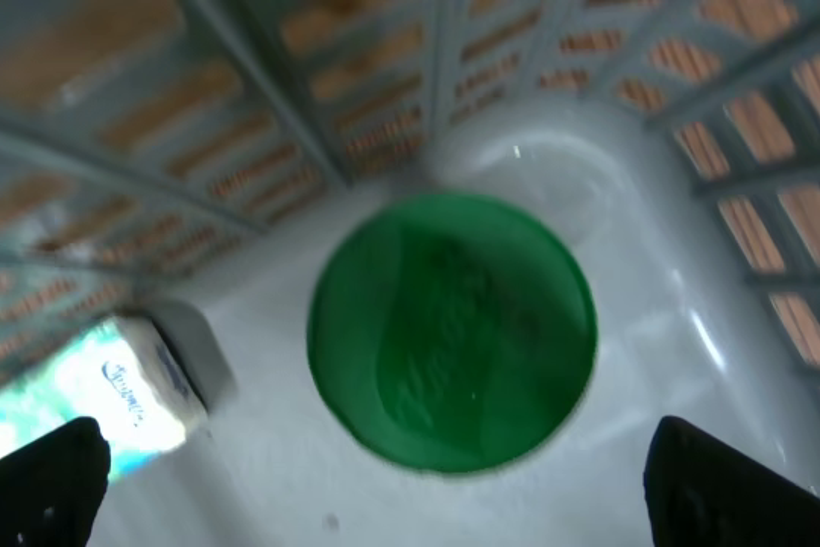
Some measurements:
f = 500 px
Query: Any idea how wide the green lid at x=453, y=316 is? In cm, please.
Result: around 6.5 cm
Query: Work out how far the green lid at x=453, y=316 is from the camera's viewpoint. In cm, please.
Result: around 11.4 cm
